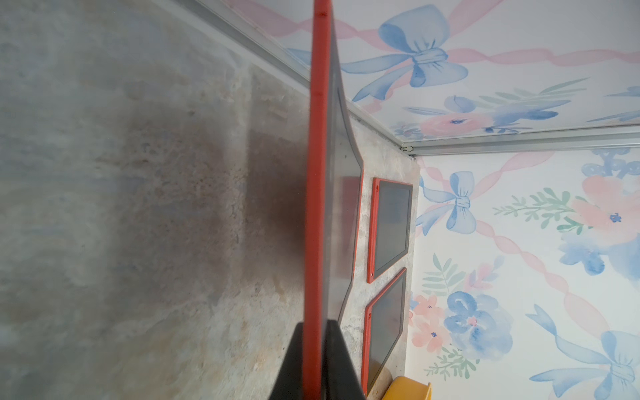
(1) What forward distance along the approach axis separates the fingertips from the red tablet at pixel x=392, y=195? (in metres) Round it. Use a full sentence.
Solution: Measured along the approach axis, the fingertips are short of the red tablet at pixel x=392, y=195 by 0.28 metres.
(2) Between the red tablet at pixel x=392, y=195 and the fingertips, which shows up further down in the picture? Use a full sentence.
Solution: In the picture, the fingertips appear further down.
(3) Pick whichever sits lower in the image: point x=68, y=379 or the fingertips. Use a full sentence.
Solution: In the image, point x=68, y=379 appears lower than the fingertips.
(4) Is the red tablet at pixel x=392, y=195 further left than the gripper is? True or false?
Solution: false
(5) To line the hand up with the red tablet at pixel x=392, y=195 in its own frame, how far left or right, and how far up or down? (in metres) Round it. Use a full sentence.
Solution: To center the red tablet at pixel x=392, y=195 on the tool axis, the gripper moves 0.13 metres right and 0.07 metres down.
